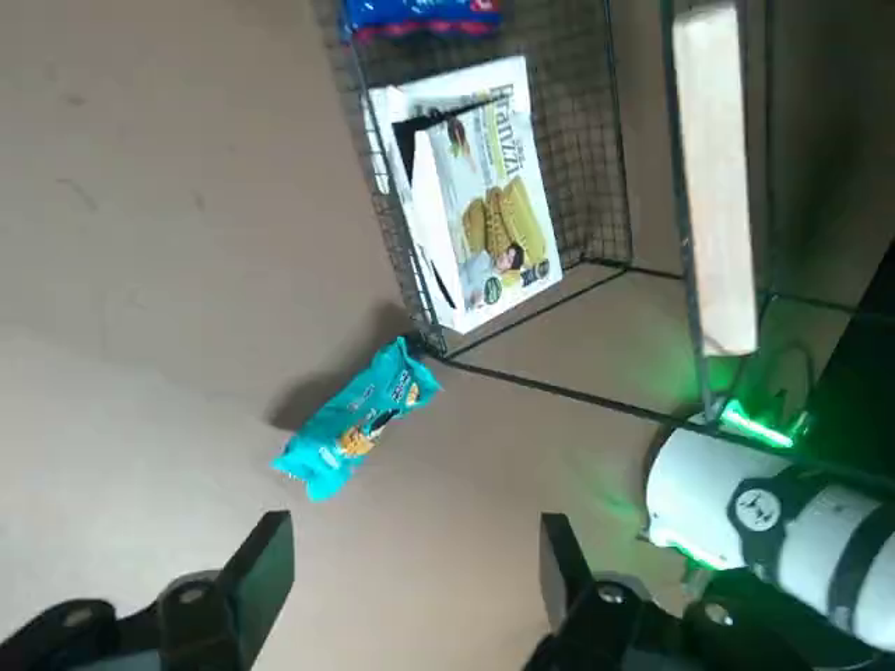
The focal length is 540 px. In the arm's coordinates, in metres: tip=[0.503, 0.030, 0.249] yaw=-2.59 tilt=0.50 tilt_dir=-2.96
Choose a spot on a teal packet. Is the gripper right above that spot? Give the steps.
Teal packet: at (333, 441)
Spot straight below the gripper: (273, 329)
Offset right in the image ≈ 0.024 m
Offset up in the image ≈ -0.070 m
Image right, in the arm's axes = (cos(yaw), sin(yaw)) = (cos(-2.59), sin(-2.59)) = (-0.852, -0.524)
Image up, in the arm's axes = (-sin(yaw), cos(yaw)) = (0.524, -0.852)
Move = offset right * image right + offset up * image up = 0.024 * (-0.852, -0.524) + (-0.070) * (0.524, -0.852) = (-0.057, 0.047) m
Target = tip + move = (0.503, 0.030) + (-0.057, 0.047) = (0.446, 0.077) m
Distance to move = sqrt((-0.057)^2 + 0.047^2) = 0.074 m
Lined up (within 0.02 m)? 0.074 >= 0.02, so no
